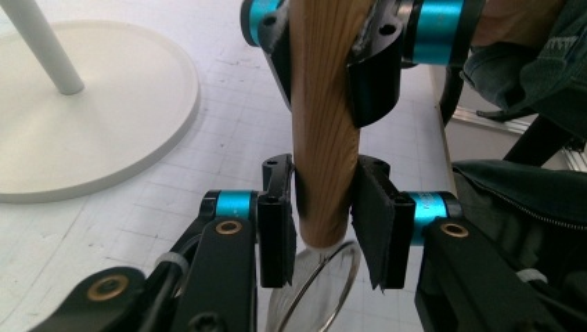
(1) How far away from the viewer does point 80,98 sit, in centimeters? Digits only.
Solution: 24.9
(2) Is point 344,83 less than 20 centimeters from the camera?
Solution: yes
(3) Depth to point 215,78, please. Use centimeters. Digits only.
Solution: 30.0
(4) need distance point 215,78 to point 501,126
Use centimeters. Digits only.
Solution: 136.1
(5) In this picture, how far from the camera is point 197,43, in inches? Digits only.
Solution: 12.9
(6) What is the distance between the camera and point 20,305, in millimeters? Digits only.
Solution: 170
